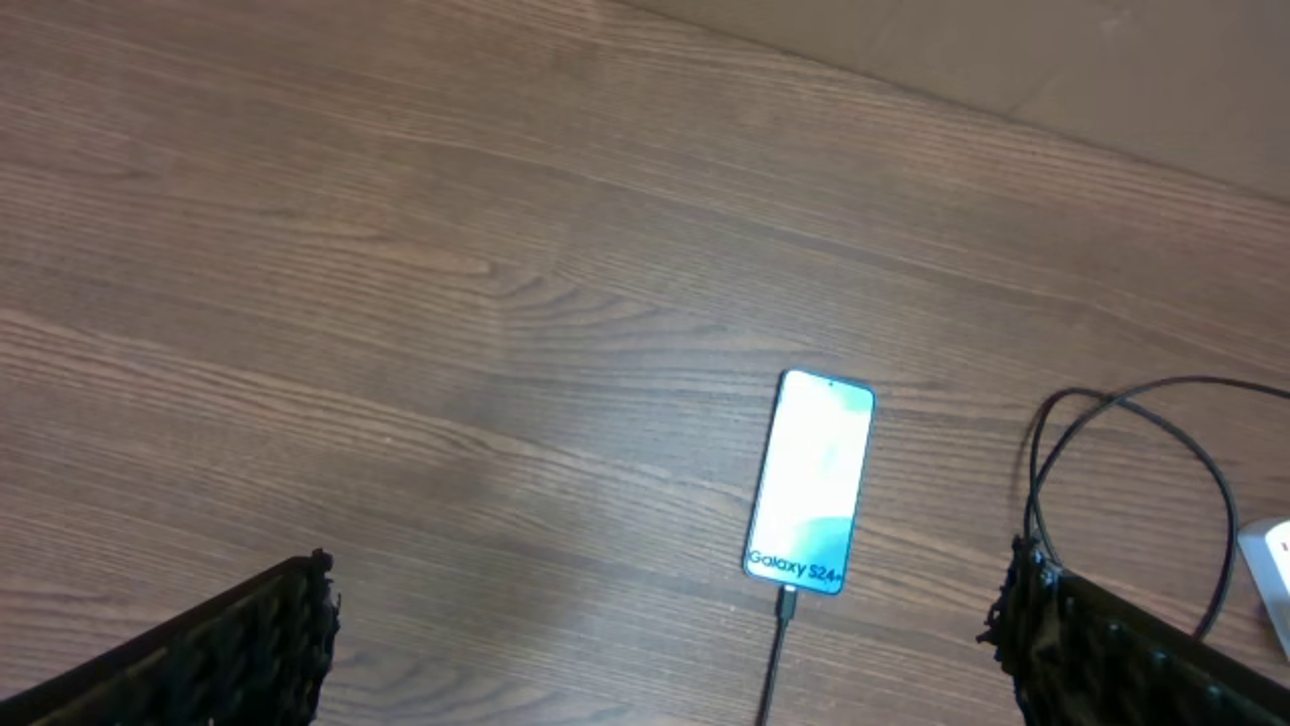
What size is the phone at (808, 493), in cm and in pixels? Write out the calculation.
Physical size ≈ 15.6 cm
Edges: (791, 584), (832, 378)
Apparent size = √((832 - 791)² + (584 - 378)²) = 210 px
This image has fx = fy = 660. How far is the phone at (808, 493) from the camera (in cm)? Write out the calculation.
Depth = focal length × physical size / apparent size = 660 × 15.6 / 210 = 49.0 cm
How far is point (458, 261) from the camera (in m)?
0.495
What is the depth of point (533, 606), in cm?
45.5
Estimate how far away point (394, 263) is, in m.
0.488
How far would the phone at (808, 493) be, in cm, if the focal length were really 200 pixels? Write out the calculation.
Depth = focal length × physical size / apparent size = 200 × 15.6 / 210 = 14.9 cm
